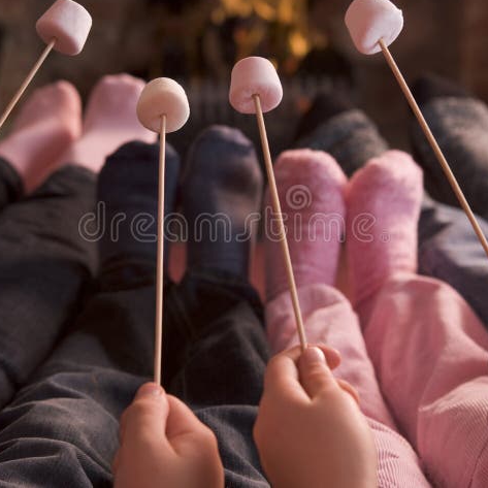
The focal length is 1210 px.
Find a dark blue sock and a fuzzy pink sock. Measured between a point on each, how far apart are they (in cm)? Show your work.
Dark blue sock: at (221, 199), depth: about 95.9 cm
Fuzzy pink sock: at (383, 221), depth: about 89.6 cm
Difference across the image: about 12.2 cm
Depth difference = 95.9 - 89.6 = 6.3 cm
Total distance = sqrt(difference across the image^2 + depth difference^2) = sqrt(12.2^2 + 6.3^2) = 13.7 cm
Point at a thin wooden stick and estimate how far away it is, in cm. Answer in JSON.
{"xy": [475, 225], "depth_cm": 58.5}
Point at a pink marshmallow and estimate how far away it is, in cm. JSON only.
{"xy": [372, 22], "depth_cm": 61.7}
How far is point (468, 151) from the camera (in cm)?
108.7
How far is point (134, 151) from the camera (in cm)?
96.9
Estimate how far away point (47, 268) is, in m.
0.86
